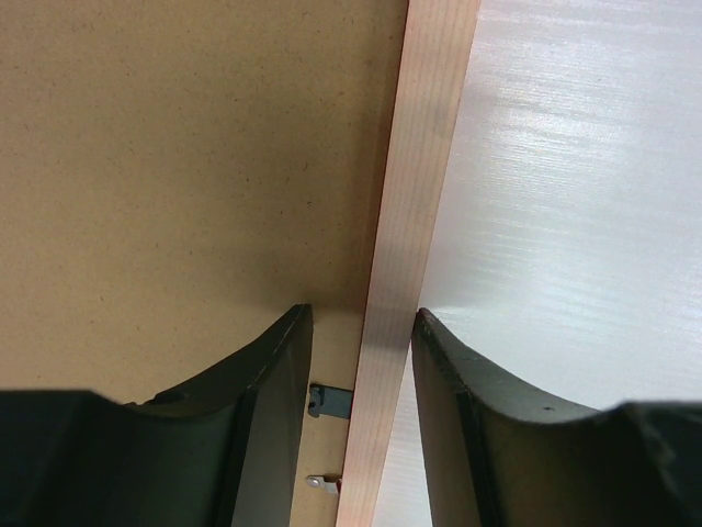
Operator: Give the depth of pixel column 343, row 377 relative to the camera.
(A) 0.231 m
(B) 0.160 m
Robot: (B)
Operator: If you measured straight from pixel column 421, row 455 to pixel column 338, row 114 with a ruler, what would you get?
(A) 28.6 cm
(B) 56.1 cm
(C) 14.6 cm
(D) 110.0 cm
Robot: (C)
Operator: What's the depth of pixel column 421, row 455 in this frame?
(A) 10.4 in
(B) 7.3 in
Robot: (B)
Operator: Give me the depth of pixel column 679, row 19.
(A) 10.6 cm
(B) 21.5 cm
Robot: (A)
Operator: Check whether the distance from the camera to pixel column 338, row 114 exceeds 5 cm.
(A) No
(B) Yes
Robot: (B)
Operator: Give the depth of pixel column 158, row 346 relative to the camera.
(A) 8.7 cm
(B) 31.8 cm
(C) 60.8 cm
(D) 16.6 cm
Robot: (D)
